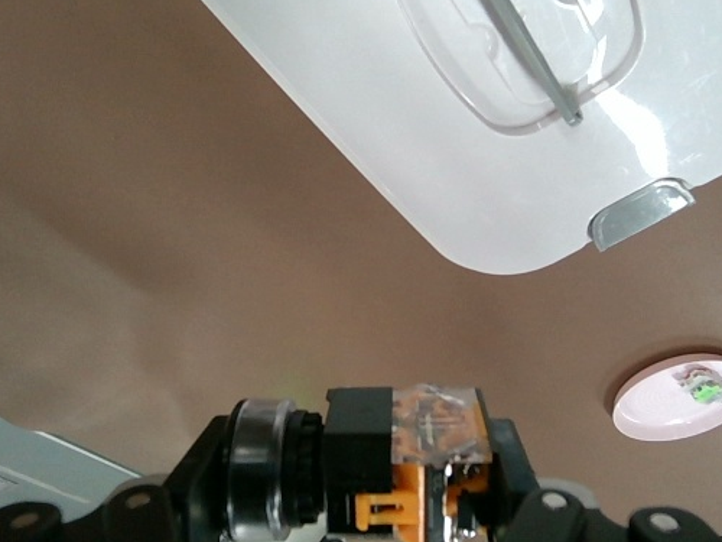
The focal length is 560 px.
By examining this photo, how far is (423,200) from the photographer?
336 millimetres

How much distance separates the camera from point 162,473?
0.850 m

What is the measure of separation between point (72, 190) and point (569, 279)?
49.2 centimetres

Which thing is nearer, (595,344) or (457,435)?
(457,435)

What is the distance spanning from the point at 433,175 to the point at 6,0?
0.331 m

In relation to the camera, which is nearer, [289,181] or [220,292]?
[289,181]

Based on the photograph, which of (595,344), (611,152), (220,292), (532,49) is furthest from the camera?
(595,344)

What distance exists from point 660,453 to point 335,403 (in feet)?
2.852

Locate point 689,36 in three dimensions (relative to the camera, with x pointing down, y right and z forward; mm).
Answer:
(-117, 164, 263)

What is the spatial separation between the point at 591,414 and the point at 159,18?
0.698 metres

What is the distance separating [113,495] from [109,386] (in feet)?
2.129

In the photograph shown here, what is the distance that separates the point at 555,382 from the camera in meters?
0.711

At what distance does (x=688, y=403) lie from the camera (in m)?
0.723

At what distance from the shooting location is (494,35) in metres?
0.266

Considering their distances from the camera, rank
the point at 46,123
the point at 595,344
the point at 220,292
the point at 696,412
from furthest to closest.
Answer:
the point at 696,412 > the point at 595,344 > the point at 220,292 > the point at 46,123

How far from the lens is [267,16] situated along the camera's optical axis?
263mm

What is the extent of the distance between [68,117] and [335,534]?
1.458 ft

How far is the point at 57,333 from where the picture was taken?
2.097 ft

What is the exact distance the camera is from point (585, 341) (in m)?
0.657

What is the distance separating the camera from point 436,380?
70.5 centimetres

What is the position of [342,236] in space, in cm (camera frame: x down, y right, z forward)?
(-3.4, -1.7, 54.6)

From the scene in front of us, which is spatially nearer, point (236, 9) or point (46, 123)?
point (236, 9)

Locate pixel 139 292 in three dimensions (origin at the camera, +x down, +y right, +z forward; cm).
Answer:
(2.2, -22.9, 59.7)
